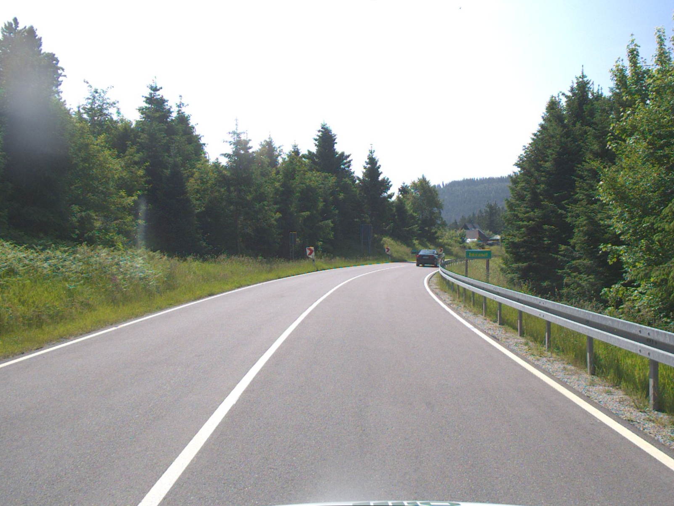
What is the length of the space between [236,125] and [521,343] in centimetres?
3801

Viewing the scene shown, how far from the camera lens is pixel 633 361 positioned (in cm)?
812

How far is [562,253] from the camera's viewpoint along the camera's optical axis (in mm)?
37675

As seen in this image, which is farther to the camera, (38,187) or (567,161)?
(567,161)

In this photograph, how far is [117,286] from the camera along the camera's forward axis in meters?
20.6

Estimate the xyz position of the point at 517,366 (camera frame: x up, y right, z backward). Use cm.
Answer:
(-144, 240, -895)

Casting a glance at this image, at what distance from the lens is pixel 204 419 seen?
19.8ft

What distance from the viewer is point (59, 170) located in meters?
24.4

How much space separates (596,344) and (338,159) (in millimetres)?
70284

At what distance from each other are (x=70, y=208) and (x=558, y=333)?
62.8 feet

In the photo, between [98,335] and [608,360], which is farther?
[98,335]

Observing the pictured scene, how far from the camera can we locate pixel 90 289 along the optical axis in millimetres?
18771

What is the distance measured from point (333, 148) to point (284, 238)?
23.3 metres

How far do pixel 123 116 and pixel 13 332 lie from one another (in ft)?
141

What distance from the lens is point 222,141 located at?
46676 millimetres

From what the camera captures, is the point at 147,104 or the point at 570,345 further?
the point at 147,104

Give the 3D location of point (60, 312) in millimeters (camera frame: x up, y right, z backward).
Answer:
(-1306, -6367, -16009)

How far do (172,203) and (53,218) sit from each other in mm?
15117

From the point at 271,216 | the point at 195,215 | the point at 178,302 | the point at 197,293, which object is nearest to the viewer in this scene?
the point at 178,302

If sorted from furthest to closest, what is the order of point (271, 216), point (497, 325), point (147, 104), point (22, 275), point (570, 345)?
point (271, 216) > point (147, 104) > point (22, 275) > point (497, 325) > point (570, 345)

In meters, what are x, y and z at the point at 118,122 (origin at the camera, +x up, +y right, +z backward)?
(8.18, -14.32, -45.35)

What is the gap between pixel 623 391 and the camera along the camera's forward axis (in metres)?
7.64

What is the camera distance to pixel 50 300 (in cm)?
1606
